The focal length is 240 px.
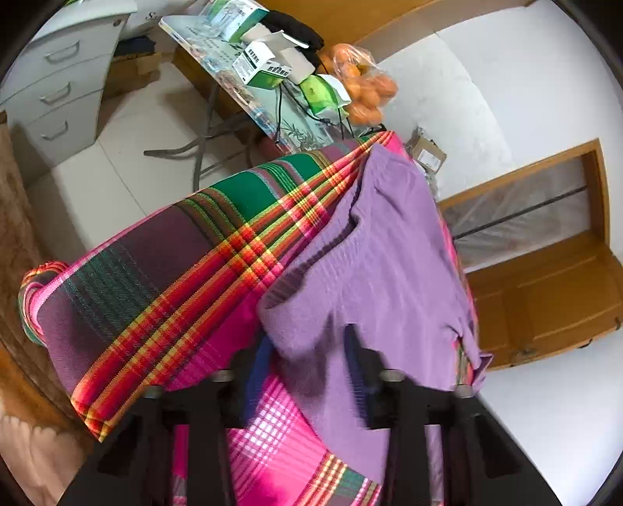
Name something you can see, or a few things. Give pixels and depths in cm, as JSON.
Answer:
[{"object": "cluttered counter", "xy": [273, 117], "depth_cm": 39.2}]

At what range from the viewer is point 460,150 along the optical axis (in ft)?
3.633

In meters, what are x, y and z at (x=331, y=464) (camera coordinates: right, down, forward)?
(0.015, 0.139, 0.128)

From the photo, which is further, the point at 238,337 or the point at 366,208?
the point at 366,208

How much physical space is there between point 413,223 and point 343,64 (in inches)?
23.52

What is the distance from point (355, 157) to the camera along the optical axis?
28.2 centimetres

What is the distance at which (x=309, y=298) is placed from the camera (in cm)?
13.0

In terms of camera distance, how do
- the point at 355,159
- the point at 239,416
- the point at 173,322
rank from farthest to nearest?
the point at 355,159, the point at 173,322, the point at 239,416

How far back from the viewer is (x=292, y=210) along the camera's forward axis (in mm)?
171

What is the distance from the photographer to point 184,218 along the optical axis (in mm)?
112

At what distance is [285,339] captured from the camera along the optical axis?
4.54 inches

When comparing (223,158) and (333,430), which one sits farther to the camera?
(223,158)

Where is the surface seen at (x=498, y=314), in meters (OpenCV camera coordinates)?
(1.290, 0.316, 1.257)

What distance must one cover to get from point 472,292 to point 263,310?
200.3 centimetres

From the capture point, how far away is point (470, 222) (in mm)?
1580

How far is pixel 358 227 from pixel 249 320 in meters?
0.110

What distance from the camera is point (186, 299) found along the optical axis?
0.335 ft

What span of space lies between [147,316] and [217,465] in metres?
0.071
